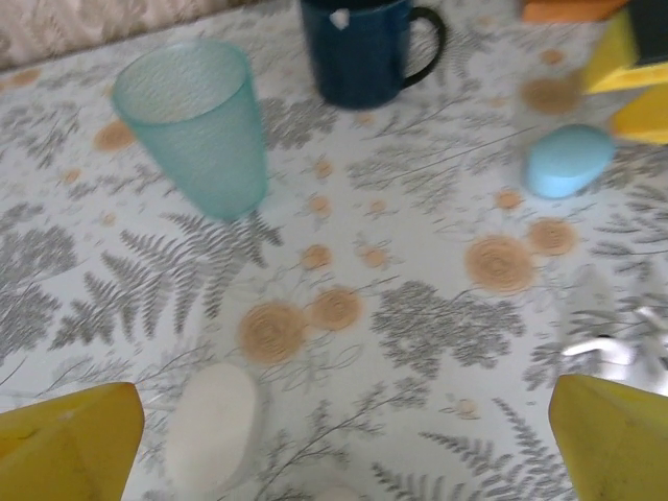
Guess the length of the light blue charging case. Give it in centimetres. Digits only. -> 6.2
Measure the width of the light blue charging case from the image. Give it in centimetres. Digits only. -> 4.4
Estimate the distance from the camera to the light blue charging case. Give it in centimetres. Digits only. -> 26.6
